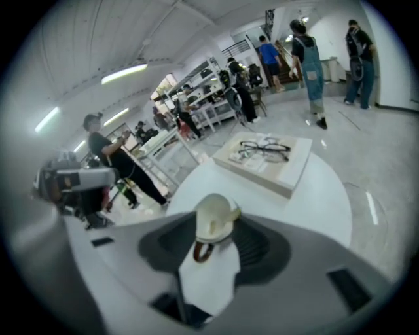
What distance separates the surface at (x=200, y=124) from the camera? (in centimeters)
359
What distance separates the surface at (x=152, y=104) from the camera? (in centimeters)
514
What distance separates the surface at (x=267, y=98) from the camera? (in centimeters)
238
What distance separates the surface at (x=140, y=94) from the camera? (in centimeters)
331
